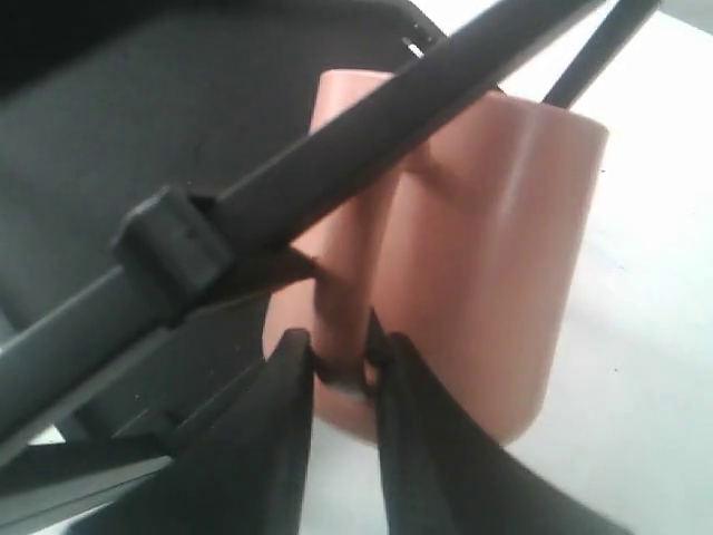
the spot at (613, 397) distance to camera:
40.4 centimetres.
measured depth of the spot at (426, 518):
6.6 centimetres.
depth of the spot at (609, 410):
40.0 centimetres.
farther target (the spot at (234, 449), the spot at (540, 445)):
The spot at (540, 445).
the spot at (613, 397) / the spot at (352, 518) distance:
20.6 centimetres.
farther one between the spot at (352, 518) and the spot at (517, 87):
The spot at (517, 87).
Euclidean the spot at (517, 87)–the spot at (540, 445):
31.0 centimetres.
